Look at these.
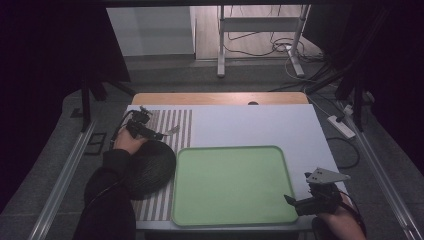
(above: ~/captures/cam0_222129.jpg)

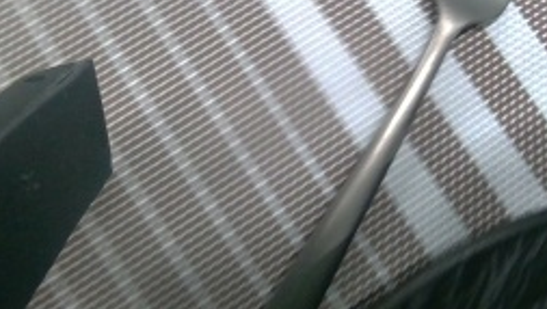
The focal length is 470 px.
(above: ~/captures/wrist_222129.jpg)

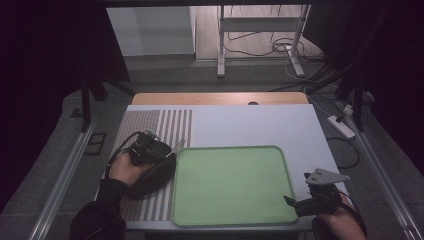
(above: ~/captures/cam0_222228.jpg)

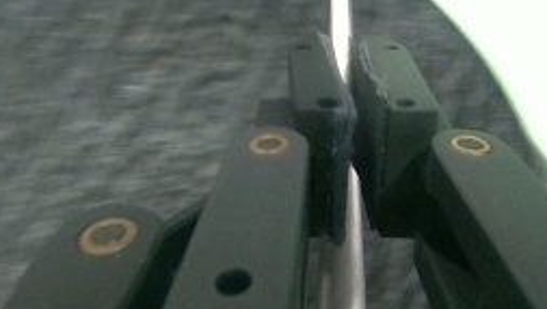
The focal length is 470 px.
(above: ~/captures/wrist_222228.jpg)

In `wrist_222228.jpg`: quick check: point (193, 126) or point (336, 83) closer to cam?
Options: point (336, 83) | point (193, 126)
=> point (336, 83)
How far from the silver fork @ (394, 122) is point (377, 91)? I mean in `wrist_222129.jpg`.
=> 0.9 centimeters.
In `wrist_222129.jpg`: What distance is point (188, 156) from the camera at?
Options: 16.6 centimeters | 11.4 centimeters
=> 11.4 centimeters
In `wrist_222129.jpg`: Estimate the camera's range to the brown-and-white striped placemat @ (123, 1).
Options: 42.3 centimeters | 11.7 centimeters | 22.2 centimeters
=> 11.7 centimeters
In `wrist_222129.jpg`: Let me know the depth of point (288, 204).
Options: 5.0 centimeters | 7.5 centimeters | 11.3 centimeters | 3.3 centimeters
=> 11.3 centimeters
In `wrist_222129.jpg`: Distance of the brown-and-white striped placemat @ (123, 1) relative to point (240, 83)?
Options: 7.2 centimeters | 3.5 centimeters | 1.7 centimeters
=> 3.5 centimeters
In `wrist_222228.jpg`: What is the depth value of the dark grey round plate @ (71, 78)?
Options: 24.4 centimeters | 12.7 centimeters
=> 12.7 centimeters
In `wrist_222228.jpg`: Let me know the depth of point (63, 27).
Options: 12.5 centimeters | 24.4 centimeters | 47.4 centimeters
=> 12.5 centimeters
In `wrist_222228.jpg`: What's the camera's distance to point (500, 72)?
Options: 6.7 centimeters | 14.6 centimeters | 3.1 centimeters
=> 14.6 centimeters
